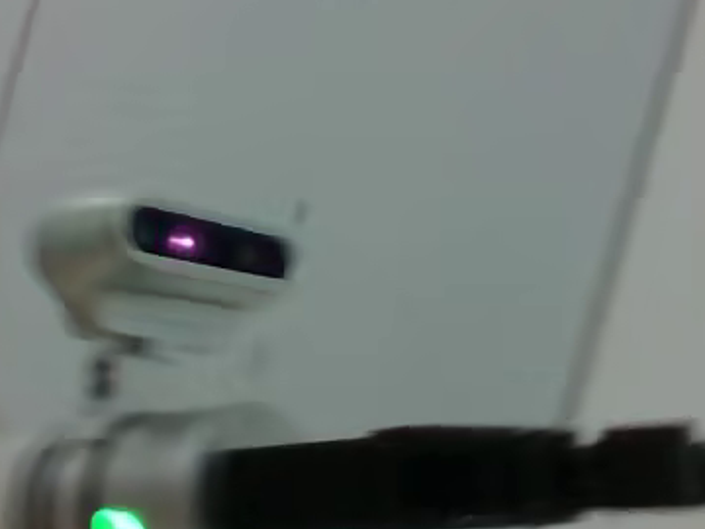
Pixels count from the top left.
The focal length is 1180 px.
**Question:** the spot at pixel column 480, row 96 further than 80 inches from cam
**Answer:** No.

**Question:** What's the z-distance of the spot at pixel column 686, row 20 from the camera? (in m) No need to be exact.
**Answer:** 1.18

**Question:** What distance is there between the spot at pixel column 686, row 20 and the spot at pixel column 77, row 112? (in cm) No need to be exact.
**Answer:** 60

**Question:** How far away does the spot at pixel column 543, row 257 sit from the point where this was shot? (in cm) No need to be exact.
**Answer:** 117

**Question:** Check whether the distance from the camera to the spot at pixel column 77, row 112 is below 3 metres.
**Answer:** Yes.

